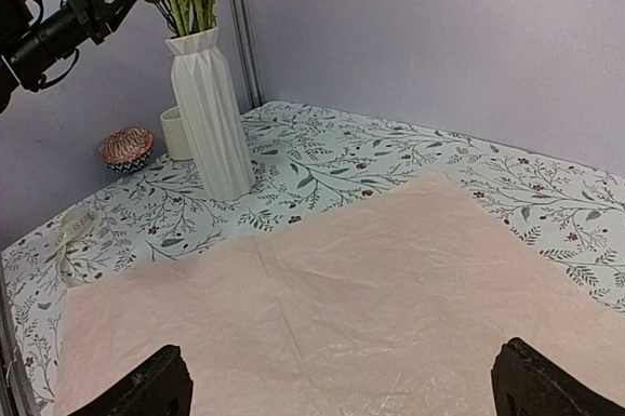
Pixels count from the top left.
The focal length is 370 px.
Relative to the gripper's current aim, how far over and up or down is the white vase at [201, 79]? It needs 169 millimeters to the left and 18 millimeters up.
How far in front of the end effector tip, along its axis, is the white vase at [201, 79]? Looks like 380 millimeters.
